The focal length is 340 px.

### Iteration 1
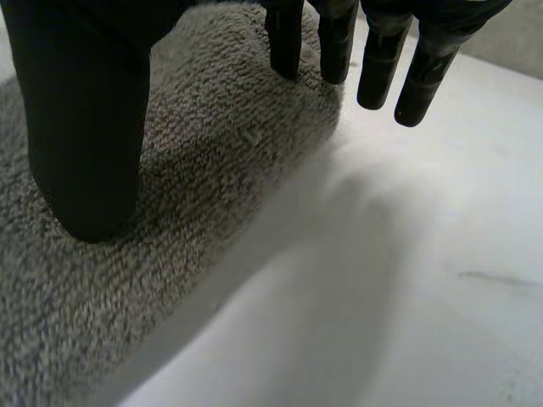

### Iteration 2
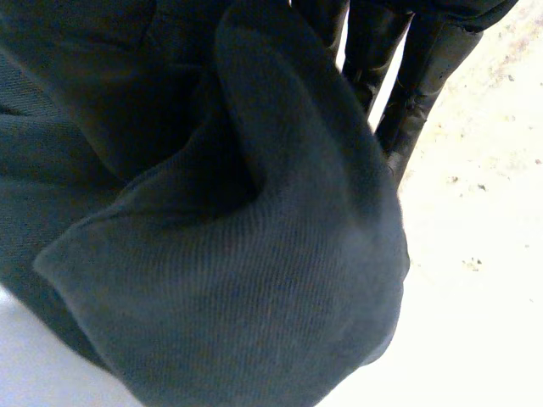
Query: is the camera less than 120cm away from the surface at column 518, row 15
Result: Yes.
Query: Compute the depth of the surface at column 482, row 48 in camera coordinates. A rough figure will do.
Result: 54cm.
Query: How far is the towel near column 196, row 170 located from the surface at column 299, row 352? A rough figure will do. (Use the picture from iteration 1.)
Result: 8cm.
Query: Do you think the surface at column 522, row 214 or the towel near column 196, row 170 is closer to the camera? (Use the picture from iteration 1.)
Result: The towel near column 196, row 170.
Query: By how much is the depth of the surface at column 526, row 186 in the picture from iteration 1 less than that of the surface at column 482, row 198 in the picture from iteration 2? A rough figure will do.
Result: 28cm.
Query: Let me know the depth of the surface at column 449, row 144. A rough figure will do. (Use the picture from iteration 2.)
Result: 55cm.
